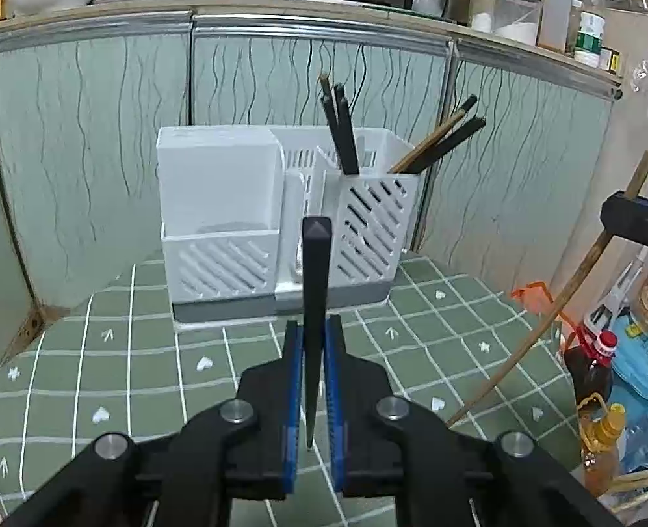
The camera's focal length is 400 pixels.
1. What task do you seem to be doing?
I seem to be putting dark stick-like utensils into the white holder, or taking them out of it.
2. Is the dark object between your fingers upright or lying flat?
It is being held upright.
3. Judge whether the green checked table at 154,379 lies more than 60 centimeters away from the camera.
No.
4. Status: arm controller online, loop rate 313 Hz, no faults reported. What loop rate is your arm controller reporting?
The arm controller is reporting a loop rate of 313 Hz.
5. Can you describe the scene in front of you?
A white plastic holder with slotted sides stands on a green checked surface, with a few dark and brown sticks in it. My dark gripper is in front of it, holding a long dark stick-like object. Pale panels with wavy streaks stand behind, and bottles with red and yellow caps are off to the right.
